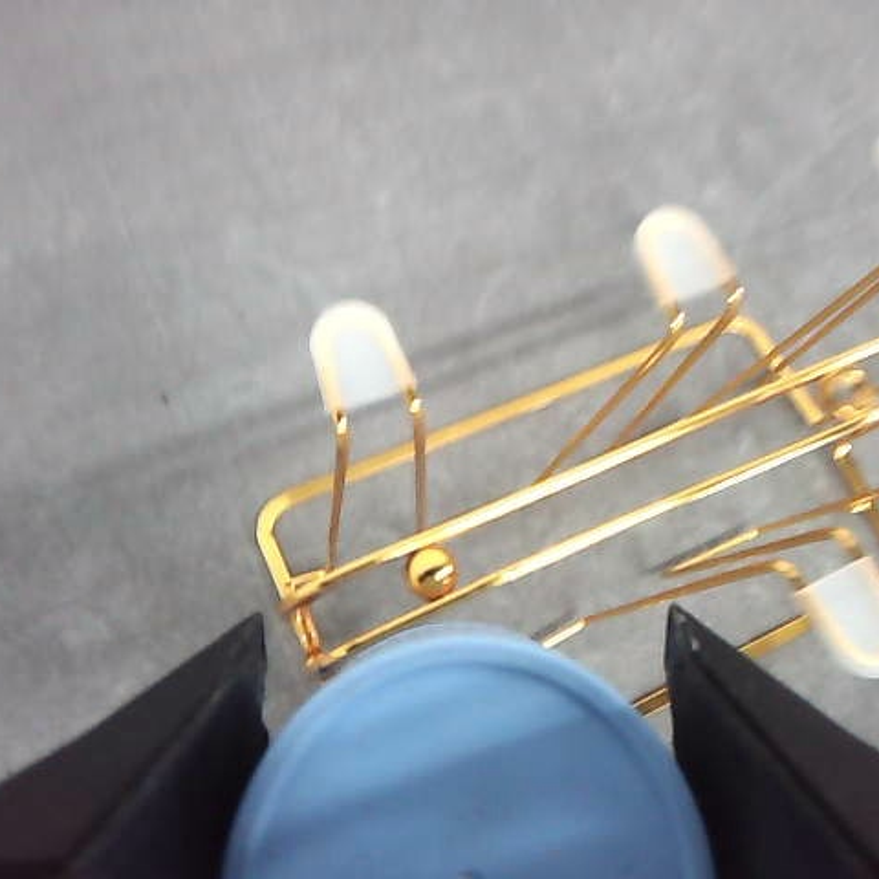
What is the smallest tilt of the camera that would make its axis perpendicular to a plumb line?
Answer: 70°.
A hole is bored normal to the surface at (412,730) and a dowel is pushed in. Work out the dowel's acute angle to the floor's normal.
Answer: 6°.
